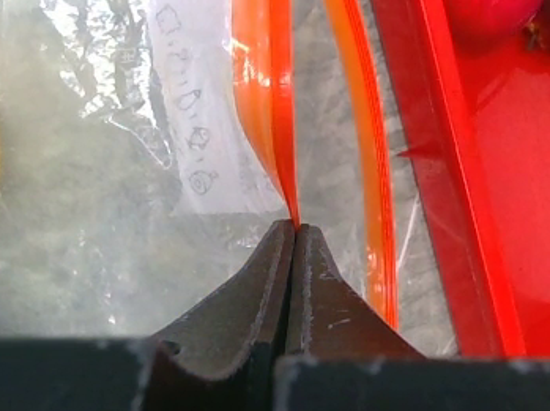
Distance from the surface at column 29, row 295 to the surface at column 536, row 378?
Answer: Estimated: 310 millimeters.
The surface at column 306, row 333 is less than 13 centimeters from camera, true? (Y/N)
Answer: Y
